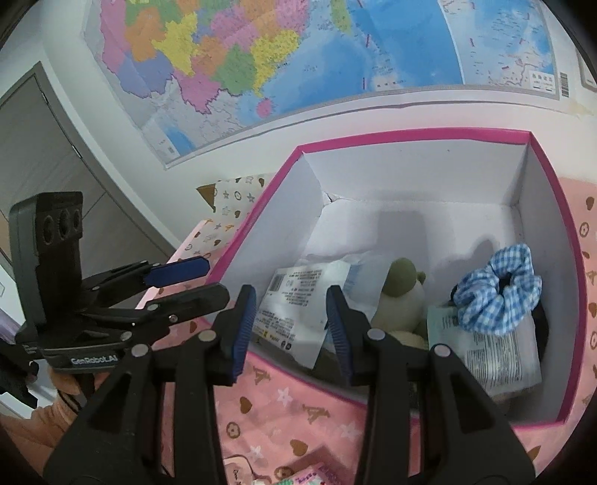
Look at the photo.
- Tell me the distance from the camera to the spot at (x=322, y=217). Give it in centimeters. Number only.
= 33.5
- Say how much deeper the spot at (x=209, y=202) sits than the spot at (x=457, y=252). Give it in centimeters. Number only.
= 42.5
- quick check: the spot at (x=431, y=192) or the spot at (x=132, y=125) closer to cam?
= spot at (x=431, y=192)
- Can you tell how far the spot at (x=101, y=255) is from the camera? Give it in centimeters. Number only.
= 104.5
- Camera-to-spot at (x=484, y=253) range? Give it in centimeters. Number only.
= 17.7
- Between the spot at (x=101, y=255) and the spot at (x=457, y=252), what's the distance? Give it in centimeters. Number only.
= 157.3
